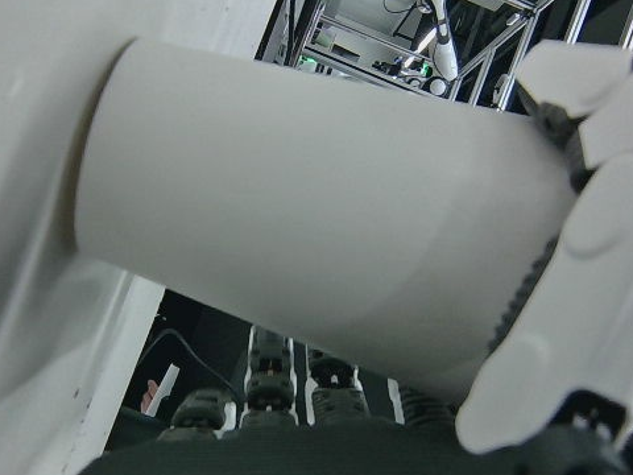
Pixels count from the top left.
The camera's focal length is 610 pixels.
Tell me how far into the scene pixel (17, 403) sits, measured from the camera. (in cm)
14.8
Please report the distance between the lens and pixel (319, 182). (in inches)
4.5
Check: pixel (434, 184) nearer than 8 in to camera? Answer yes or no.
yes
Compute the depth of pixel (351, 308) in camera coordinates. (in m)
0.117
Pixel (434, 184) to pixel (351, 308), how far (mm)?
28
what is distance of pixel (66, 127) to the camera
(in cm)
11.5
